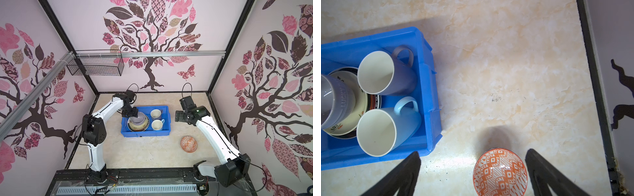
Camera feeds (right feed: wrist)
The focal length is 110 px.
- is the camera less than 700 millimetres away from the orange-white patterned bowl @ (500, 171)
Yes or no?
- Yes.
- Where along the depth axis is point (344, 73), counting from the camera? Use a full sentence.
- Point (344, 73) is at a depth of 285 millimetres.
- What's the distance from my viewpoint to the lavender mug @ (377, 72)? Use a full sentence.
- The distance between the lens and the lavender mug @ (377, 72) is 263 millimetres.
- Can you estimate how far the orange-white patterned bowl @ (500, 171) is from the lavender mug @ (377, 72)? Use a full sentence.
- The straight-line distance between the lavender mug @ (377, 72) and the orange-white patterned bowl @ (500, 171) is 382 millimetres.
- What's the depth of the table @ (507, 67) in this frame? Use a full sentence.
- In camera coordinates, the table @ (507, 67) has a depth of 308 millimetres.
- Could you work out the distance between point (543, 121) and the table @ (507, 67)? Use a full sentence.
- The estimated distance from the table @ (507, 67) to point (543, 121) is 166 millimetres.
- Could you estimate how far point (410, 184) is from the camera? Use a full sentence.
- The camera's distance to point (410, 184) comes out to 82 millimetres.
